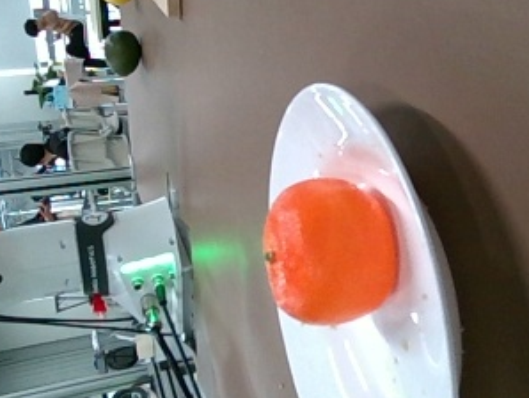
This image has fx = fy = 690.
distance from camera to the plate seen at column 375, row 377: 382 mm
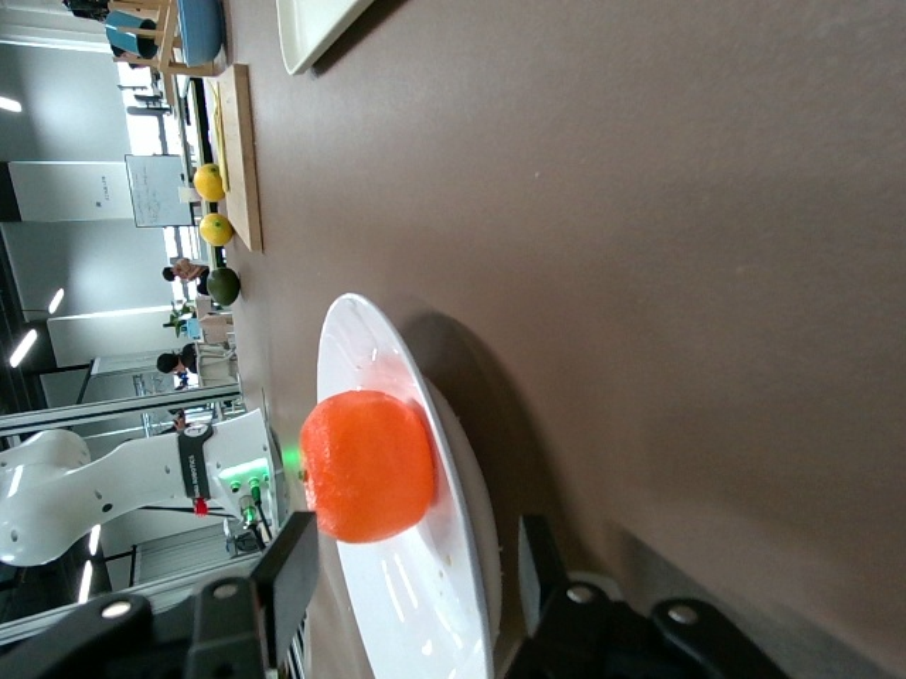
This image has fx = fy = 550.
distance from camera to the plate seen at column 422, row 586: 298 mm
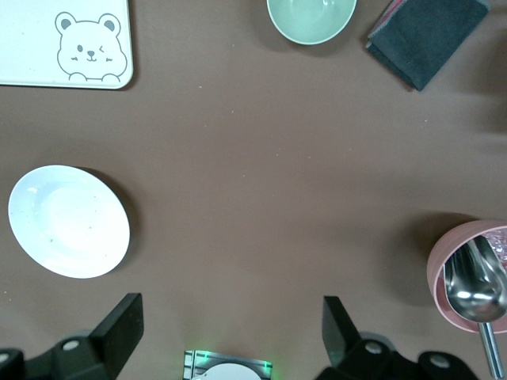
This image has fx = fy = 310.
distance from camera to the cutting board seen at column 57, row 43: 486 mm
